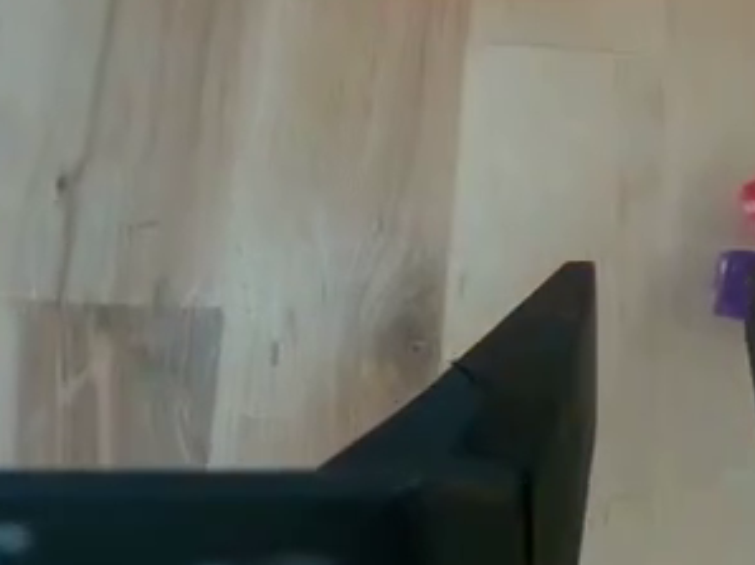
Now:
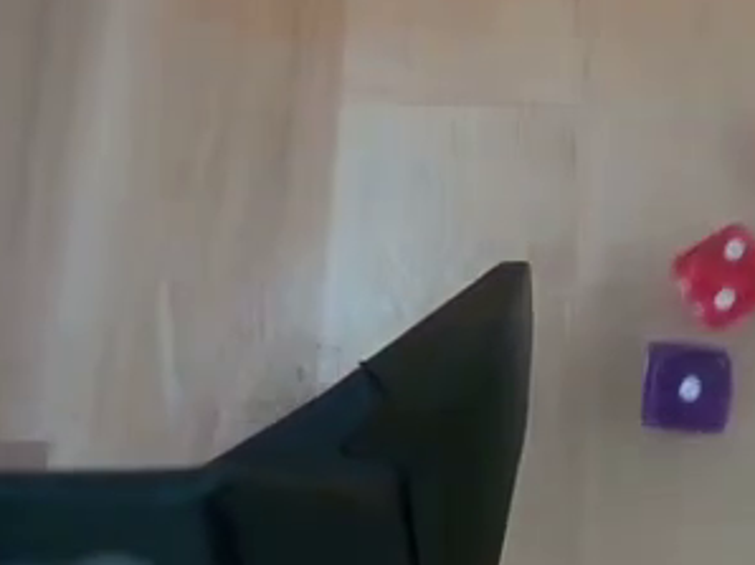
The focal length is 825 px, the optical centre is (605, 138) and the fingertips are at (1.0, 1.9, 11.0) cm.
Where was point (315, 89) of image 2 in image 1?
[447, 34]
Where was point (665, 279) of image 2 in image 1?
[736, 202]
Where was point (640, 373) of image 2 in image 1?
[715, 275]
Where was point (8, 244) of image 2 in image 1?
[186, 147]
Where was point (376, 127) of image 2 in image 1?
[499, 70]
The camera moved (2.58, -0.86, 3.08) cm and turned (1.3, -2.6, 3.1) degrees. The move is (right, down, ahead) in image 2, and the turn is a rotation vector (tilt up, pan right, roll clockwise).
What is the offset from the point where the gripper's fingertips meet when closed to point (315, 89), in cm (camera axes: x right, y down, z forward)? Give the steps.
Same point in image 1: (447, 34)
Lens distortion: small
Corrected for the turn = (447, 34) rotated by (-1.3, 2.6, -3.1) degrees = (481, 61)
Disparity in x = 481 − 315 = 166 px
Pixels from centre = 481 − 605 = -124 px
Depth = (focal length × move right − pixels from centre × move ahead) / disparity = (825 × 2.58 − (-124) × 3.08) / 166 = (2128.5 − (-381.92)) / 166 = 2510.42 / 166 = 15.1 cm
Right of the camera = (x − centre x) × depth / focal length = (315 − 605) × 15.1 / 825 = -5.3 cm
Down from the camera = (y − centre y) × depth / focal length = (89 − 138) × 15.1 / 825 = -0.9 cm
From the fingertips = (right, down, depth) − fingertips = (-5.3, -0.9, 15.1) − (1.0, 1.9, 11.0) = (-6.3, -2.8, 4.1) cm
Would closing now pinch that exact spot? no
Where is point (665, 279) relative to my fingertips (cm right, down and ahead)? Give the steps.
Same point in image 1: (736, 202)
Lens distortion: small
Corrected for the turn = (736, 202) rotated by (-1.3, 2.6, -3.1) degrees = (779, 213)
Disparity in x = 779 − 665 = 114 px
Pixels from centre = 779 − 605 = 174 px
Depth = (focal length × move right − pixels from centre × move ahead) / disparity = (825 × 2.58 − 174 × 3.08) / 114 = (2128.5 − 535.92) / 114 = 1592.58 / 114 = 14.0 cm
Right of the camera = (x − centre x) × depth / focal length = (665 − 605) × 14.0 / 825 = 1.0 cm
Down from the camera = (y − centre y) × depth / focal length = (279 − 138) × 14.0 / 825 = 2.4 cm
From the fingertips = (right, down, depth) − fingertips = (1.0, 2.4, 14.0) − (1.0, 1.9, 11.0) = (0.0, 0.5, 3.0) cm
Would closing now pinch that exact spot? no
